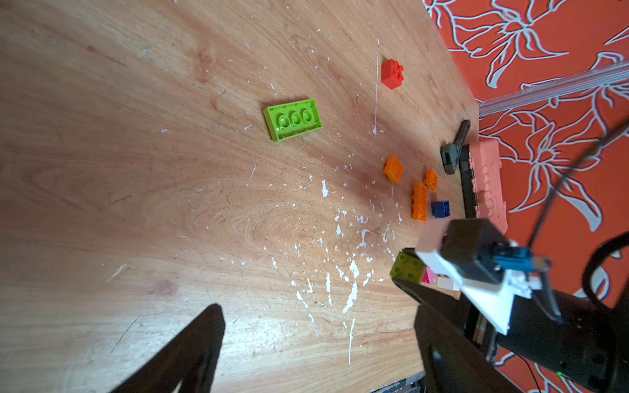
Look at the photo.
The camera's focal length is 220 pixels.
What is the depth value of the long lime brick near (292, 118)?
Approx. 22.9 cm
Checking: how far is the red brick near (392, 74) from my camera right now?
Approx. 35.4 cm
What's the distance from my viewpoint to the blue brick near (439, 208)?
Approx. 45.2 cm
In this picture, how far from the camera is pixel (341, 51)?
Approx. 30.5 cm
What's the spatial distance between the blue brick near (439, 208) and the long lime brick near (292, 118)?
Approx. 37.1 cm
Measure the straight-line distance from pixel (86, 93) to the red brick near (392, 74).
Approx. 36.1 cm
